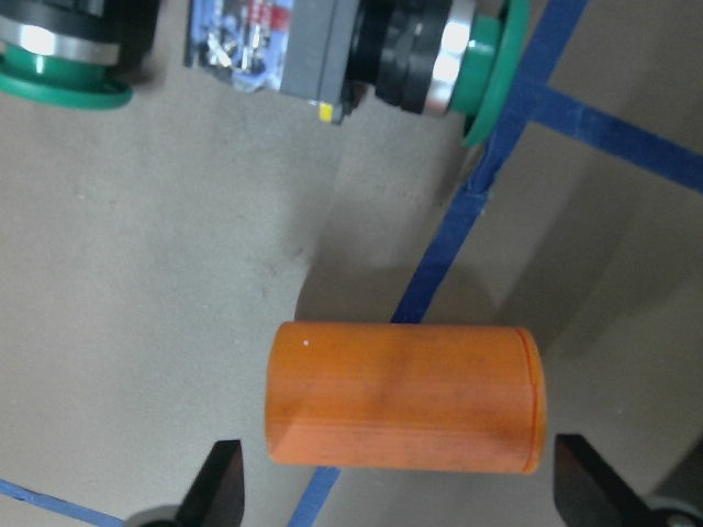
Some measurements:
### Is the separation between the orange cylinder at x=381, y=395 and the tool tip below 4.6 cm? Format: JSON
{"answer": true}

